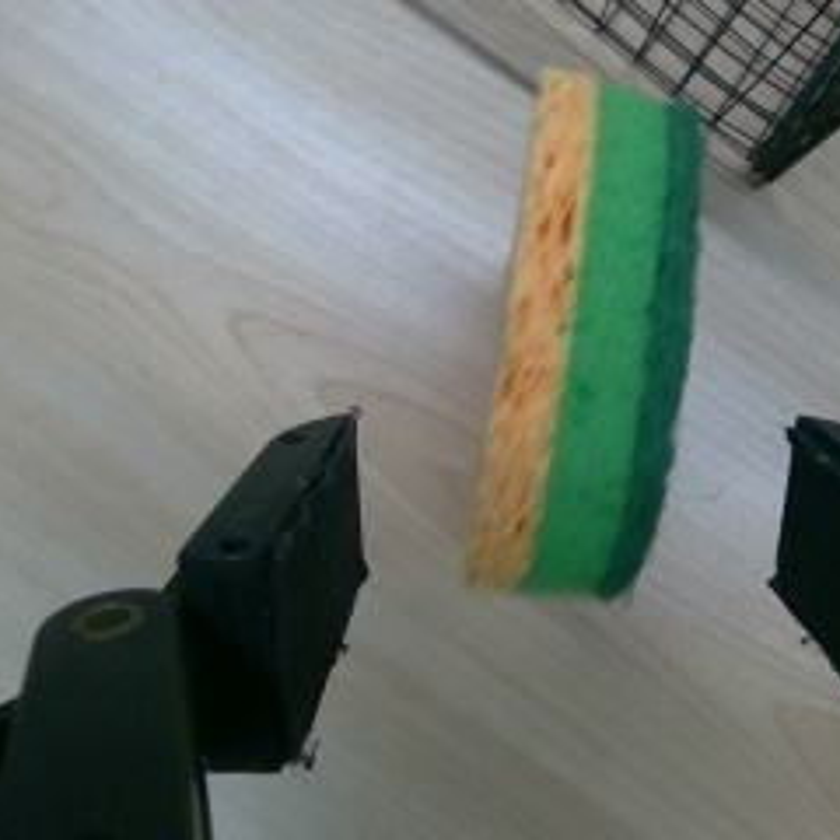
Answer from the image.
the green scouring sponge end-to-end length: 7.4 centimetres
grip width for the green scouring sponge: 2.5 centimetres
